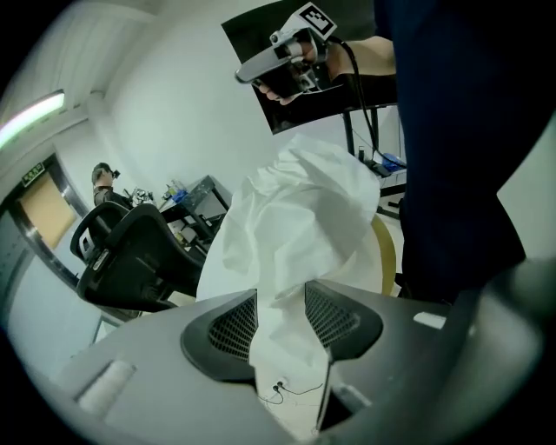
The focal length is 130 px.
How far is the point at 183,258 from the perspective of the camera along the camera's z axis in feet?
1.790

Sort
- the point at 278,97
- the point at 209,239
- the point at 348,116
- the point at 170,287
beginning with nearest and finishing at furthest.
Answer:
the point at 278,97
the point at 170,287
the point at 348,116
the point at 209,239

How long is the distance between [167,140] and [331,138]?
165.7cm

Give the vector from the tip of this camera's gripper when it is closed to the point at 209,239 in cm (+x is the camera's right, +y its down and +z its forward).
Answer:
(-76.7, 17.4, 120.1)

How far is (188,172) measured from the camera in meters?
1.294

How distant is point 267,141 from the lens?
1.053 metres

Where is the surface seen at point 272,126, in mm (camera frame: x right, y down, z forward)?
(-41, -489, 614)

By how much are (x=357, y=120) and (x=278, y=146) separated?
0.709 m

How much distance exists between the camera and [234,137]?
1039 mm

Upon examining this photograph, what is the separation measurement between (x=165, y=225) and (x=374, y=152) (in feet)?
4.139

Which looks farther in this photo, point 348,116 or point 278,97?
point 348,116

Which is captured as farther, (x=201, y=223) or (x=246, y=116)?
(x=201, y=223)

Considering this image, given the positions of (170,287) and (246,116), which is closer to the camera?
(170,287)

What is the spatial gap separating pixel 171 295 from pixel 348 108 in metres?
1.286

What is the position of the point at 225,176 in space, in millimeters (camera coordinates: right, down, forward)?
(-587, -457, 1316)

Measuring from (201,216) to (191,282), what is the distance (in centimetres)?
89.9

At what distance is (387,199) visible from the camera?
1239mm

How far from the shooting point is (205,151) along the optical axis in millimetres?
1130

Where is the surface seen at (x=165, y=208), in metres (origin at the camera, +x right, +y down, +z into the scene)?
(-1.174, -0.105, 1.094)

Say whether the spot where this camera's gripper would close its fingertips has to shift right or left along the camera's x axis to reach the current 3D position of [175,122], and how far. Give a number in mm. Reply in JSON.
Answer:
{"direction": "left", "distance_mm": 1041}

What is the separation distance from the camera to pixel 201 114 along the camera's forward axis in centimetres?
88.2

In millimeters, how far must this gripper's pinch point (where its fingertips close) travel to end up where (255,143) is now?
1225

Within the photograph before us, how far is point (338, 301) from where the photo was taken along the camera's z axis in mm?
71

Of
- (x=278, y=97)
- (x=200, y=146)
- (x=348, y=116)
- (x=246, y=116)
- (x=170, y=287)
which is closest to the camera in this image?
(x=278, y=97)

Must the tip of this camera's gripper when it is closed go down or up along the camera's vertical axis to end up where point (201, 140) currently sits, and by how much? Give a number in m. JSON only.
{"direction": "up", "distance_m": 0.810}

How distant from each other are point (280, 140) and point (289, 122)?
482 mm

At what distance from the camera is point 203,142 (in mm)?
1064
